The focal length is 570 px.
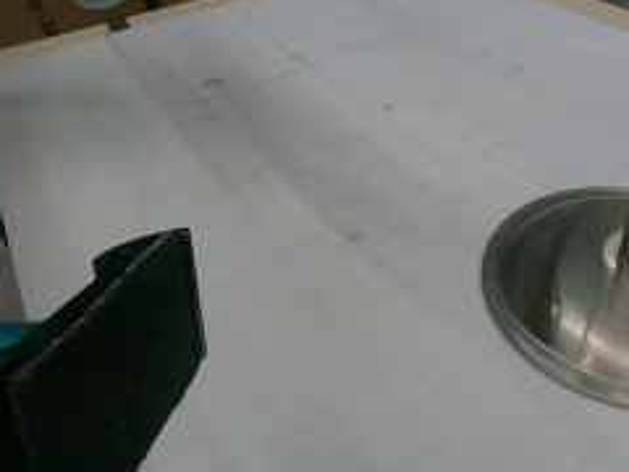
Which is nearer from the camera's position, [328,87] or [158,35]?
[328,87]

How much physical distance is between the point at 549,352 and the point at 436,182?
141 mm

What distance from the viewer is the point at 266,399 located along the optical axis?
0.816ft

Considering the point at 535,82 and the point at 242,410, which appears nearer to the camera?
the point at 242,410

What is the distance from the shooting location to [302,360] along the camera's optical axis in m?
0.261

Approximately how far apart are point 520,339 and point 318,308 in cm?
9.8

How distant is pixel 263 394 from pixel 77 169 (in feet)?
0.797

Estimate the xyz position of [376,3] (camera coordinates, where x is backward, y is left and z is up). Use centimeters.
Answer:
(-59.0, -6.5, 24.4)

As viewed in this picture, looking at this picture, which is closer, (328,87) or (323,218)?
(323,218)

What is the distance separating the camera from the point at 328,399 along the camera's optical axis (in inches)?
9.58

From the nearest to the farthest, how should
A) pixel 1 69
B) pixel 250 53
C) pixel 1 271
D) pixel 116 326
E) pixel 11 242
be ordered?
pixel 116 326 → pixel 11 242 → pixel 250 53 → pixel 1 69 → pixel 1 271

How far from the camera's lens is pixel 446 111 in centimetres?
40.7

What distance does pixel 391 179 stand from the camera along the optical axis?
0.354 metres

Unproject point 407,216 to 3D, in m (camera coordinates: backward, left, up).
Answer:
(-0.325, -0.054, 0.011)

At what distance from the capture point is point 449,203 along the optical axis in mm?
327

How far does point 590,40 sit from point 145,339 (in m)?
0.505

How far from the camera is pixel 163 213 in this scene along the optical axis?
0.363 meters

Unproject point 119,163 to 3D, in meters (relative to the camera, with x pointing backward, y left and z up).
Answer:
(-0.415, 0.131, 0.050)

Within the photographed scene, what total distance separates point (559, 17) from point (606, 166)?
25.3cm

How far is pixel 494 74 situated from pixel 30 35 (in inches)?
70.22

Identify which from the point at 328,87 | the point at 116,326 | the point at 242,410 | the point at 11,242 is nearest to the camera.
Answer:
the point at 116,326

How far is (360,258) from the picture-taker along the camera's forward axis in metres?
0.305

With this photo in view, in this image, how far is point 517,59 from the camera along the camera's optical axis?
45.8cm
